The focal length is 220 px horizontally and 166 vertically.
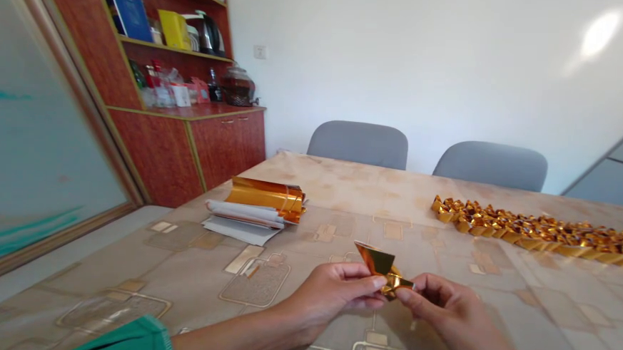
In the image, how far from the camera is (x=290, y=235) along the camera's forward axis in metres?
0.401

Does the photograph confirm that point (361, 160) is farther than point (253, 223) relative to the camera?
Yes

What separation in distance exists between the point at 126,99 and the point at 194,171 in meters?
0.480

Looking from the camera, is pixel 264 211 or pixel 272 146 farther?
pixel 272 146

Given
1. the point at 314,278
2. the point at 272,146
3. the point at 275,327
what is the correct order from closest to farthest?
the point at 275,327 → the point at 314,278 → the point at 272,146

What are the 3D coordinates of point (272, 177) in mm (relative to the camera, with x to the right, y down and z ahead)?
(-104, 12, 656)

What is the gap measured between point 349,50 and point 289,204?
166.5cm

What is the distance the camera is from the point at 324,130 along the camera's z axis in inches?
36.56

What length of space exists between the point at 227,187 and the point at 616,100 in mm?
2456

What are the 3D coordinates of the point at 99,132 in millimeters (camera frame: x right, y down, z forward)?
(-1010, -262, 1319)

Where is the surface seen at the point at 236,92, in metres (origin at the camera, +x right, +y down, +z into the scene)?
(-0.483, -0.726, 1.724)

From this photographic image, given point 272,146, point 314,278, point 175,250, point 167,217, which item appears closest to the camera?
point 314,278

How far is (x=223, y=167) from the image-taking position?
5.205 ft

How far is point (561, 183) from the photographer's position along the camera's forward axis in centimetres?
140.8

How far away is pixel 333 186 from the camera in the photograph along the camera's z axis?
2.038 feet

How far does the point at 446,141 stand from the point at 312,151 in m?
1.034

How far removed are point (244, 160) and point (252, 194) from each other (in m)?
1.381

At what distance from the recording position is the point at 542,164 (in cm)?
71.0

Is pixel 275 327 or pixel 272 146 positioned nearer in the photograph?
pixel 275 327

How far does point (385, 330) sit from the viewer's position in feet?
0.754

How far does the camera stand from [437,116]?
4.713 feet

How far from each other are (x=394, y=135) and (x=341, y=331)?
867mm

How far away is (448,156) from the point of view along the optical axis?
81.6cm
